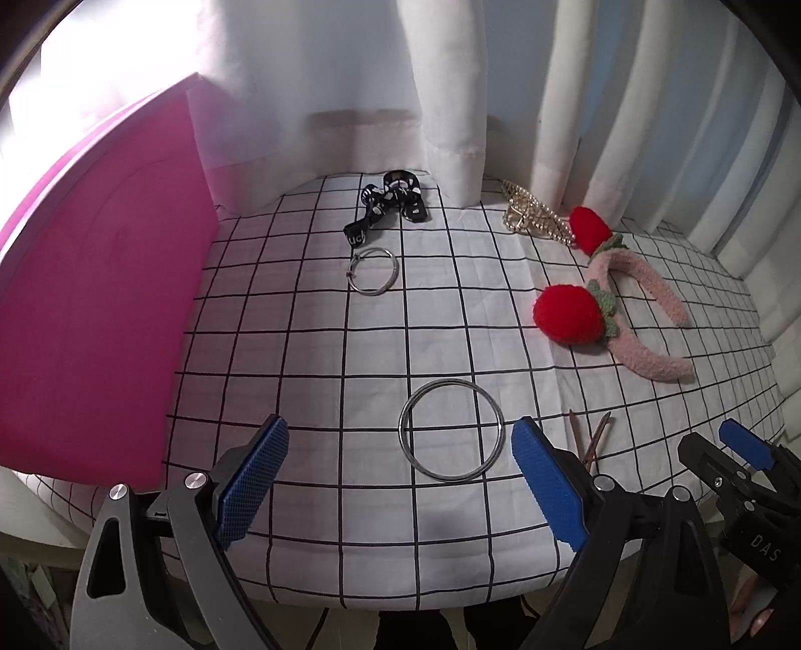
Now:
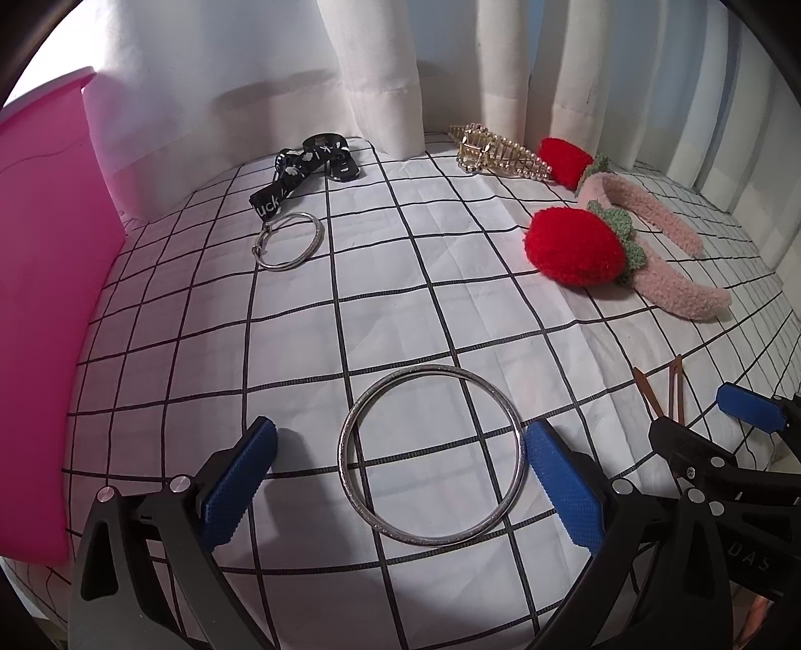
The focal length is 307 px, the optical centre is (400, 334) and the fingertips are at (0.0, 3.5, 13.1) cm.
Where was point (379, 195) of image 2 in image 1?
[440, 243]
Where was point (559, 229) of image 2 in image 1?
[557, 304]
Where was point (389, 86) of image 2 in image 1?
[462, 150]
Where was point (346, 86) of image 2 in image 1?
[424, 135]
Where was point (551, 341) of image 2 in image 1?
[534, 377]
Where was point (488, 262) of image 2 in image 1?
[507, 315]
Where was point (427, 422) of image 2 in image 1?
[451, 412]
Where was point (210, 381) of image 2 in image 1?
[317, 367]
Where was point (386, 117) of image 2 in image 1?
[455, 173]
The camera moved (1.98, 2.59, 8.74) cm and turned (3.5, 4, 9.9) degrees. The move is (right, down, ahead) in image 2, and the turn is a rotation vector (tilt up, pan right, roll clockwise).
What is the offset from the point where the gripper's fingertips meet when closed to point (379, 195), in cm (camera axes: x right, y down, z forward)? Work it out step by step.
In image 1: (440, 243)
Lens distortion: too large to triangulate
Estimated depth ~ 20.3 cm
Right of the camera ~ -1.5 cm
Down from the camera ~ -10.0 cm
Offset = (right, down, depth) - fingertips = (-1.5, -10.0, 20.3) - (0.0, 3.5, 13.1) = (-1.5, -13.5, 7.2) cm
Is that point where the fingertips would close? no
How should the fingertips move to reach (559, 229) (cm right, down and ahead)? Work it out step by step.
In image 1: (557, 304)
Lens distortion: too large to triangulate
Estimated depth ~ 13.3 cm
Right of the camera ~ 8.1 cm
Down from the camera ~ -5.3 cm
Offset = (right, down, depth) - fingertips = (8.1, -5.3, 13.3) - (0.0, 3.5, 13.1) = (8.1, -8.8, 0.2) cm
Is that point where the fingertips would close? no
